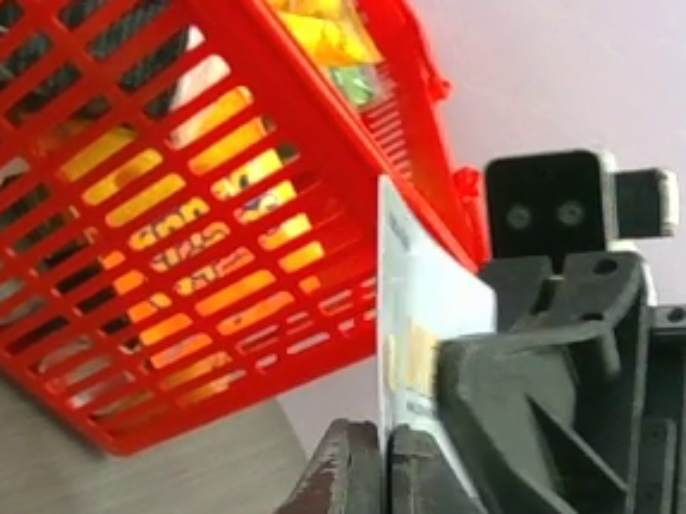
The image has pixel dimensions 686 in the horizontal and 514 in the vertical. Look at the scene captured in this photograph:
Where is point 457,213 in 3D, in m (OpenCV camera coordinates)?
(0.066, -0.024, 0.541)

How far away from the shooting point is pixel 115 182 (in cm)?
42.0

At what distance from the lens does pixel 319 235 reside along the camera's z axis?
0.42 m

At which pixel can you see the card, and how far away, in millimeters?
(407, 300), 165 millimeters

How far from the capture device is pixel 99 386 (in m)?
0.49

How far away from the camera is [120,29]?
1.242ft

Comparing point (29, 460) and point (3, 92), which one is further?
point (29, 460)

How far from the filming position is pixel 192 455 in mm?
608

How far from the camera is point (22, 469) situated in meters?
0.47

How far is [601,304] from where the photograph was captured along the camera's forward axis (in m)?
0.25

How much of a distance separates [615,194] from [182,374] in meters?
0.26

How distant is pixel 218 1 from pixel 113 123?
2.92 inches

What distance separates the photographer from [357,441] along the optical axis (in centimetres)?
13.3

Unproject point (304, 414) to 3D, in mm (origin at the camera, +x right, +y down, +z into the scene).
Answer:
(-31, 131, 775)

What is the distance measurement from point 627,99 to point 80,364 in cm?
46.9

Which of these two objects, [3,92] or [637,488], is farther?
[3,92]

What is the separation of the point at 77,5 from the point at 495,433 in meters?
0.27

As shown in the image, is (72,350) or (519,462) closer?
(519,462)
